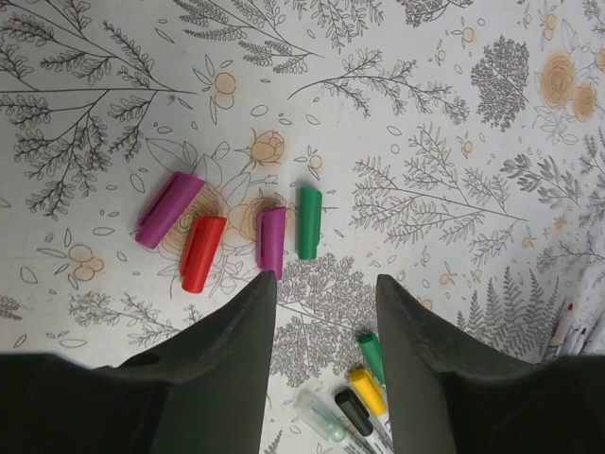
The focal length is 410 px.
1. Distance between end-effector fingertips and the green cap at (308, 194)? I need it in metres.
It's 0.087 m.
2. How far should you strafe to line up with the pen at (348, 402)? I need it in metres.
Just about 0.011 m to the right.
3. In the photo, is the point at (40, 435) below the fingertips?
Yes.
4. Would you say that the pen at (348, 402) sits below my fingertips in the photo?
Yes.
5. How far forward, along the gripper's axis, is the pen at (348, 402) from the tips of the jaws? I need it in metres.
0.006 m from the fingertips.
